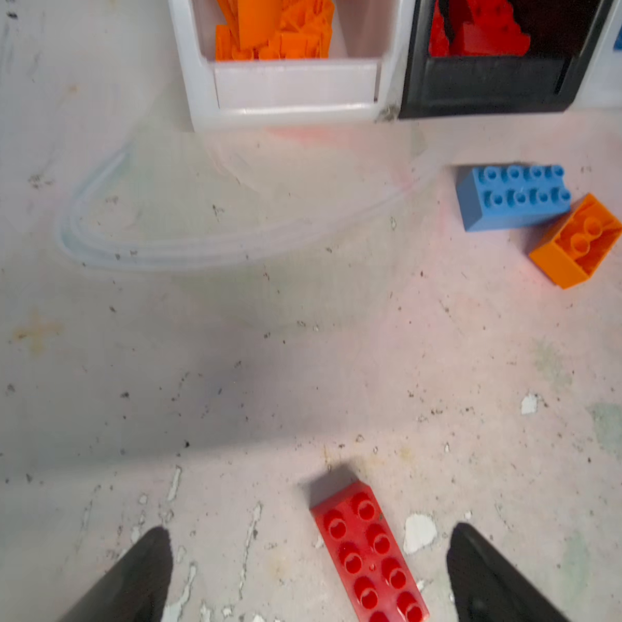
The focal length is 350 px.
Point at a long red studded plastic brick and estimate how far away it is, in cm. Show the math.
Pixel: (366, 554)
Opposite edges: (339, 575), (398, 547)
Size in the image = √((398 − 339)² + (575 − 547)²) = 65 px
Physical size ≈ 3.1 cm
Distance from the camera = focal length × physical size ÷ size in the image = 350 × 3.1 ÷ 65 = 16.7 cm
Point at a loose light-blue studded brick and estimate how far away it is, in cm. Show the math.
Pixel: (512, 196)
Opposite edges: (458, 200), (569, 192)
Size in the image = √((569 − 458)² + (200 − 192)²) = 111 px
Physical size ≈ 6.9 cm
Distance from the camera = focal length × physical size ÷ size in the image = 350 × 6.9 ÷ 111 = 21.8 cm
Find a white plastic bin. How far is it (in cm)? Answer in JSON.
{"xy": [297, 86], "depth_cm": 19.0}
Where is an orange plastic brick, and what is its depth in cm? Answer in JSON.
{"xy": [577, 241], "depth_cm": 22.3}
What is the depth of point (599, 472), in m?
0.21
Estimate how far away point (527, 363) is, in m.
0.22
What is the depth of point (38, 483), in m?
0.17
